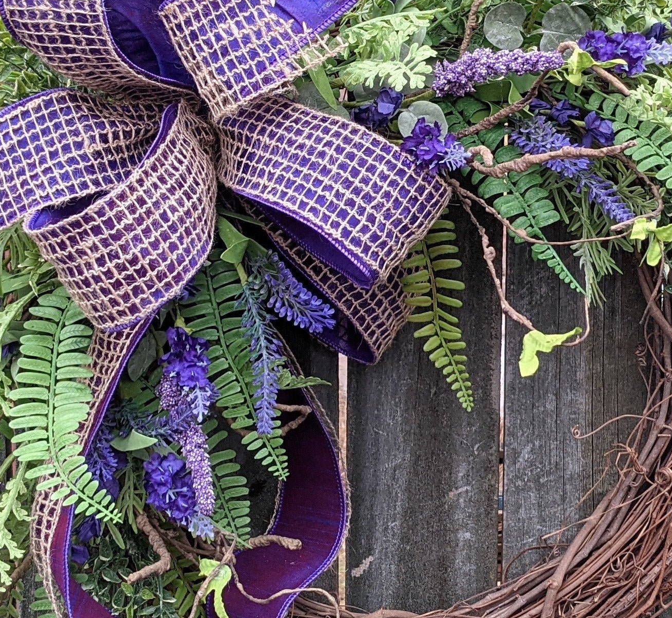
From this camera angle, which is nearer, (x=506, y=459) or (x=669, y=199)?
(x=669, y=199)

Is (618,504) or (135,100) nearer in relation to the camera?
(135,100)

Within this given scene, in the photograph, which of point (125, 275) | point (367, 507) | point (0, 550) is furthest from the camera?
point (367, 507)

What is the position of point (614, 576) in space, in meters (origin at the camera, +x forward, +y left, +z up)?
(1.02, -0.30, -0.29)

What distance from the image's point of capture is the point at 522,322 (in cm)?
72

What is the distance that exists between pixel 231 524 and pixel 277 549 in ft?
0.31

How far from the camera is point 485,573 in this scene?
115 centimetres

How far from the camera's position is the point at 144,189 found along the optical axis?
2.62 feet

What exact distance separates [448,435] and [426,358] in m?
0.10

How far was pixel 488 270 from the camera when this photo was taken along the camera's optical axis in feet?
3.65

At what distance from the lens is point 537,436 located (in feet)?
3.71

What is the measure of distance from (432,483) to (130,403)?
399mm

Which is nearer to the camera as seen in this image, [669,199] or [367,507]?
[669,199]

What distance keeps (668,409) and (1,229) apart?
0.71 meters

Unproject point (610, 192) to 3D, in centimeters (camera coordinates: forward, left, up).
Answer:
(89, -26, 11)

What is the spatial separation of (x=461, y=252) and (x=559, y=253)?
0.11 meters

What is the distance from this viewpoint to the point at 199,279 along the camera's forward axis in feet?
3.03

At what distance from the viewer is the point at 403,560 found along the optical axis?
1162 millimetres

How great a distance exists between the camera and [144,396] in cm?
94

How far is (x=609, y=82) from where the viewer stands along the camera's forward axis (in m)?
0.87

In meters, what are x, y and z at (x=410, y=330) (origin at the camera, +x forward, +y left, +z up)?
(1.11, -0.09, -0.02)

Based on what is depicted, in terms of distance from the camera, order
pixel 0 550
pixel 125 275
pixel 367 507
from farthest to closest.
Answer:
pixel 367 507, pixel 0 550, pixel 125 275

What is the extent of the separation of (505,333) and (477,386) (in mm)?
72
